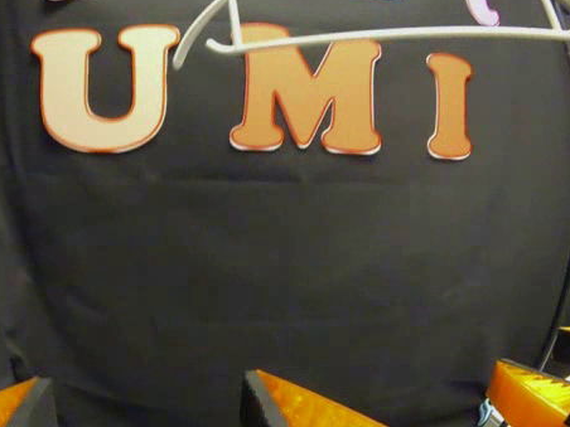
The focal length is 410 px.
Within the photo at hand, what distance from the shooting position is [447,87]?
896mm

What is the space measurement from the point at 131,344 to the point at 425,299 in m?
0.743

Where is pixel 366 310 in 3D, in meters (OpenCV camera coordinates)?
(0.213, 0.264, 0.962)

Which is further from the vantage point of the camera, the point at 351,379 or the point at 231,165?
the point at 351,379

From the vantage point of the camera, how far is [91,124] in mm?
735

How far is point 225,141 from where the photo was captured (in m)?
0.794

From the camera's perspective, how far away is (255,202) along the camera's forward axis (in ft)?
2.734

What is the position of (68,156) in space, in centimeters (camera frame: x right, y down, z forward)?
(-44.3, -13.6, 74.0)

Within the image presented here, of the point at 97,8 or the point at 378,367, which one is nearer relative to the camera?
the point at 97,8

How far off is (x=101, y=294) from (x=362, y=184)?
64.7cm

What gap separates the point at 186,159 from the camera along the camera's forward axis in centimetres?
78.8

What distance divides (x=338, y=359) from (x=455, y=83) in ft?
2.687

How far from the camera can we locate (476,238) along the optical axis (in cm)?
96.1

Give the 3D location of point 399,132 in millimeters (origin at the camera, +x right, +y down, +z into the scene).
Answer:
(273, -200, 890)

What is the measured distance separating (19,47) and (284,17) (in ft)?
1.944

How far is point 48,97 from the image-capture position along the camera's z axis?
699 mm

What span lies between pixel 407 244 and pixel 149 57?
29.53 inches

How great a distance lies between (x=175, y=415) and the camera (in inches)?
36.86

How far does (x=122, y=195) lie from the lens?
0.780 meters

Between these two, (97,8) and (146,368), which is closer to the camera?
(97,8)

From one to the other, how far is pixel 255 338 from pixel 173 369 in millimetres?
221
